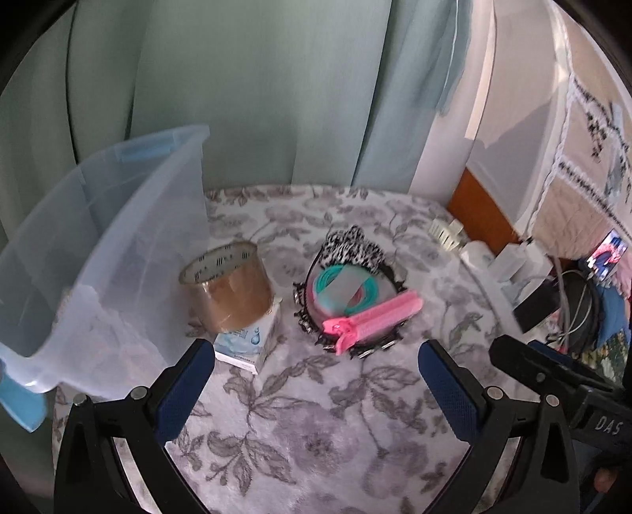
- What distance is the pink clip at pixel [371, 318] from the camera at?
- About 22.7 centimeters from the camera.
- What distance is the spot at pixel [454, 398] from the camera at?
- About 7.2 centimeters from the camera.
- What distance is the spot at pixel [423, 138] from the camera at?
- About 35.3 centimeters from the camera.
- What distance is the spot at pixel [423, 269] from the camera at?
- About 32.0 centimeters from the camera.
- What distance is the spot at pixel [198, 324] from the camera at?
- About 25.0 centimeters from the camera.
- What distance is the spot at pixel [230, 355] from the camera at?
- About 20.7 centimeters from the camera.
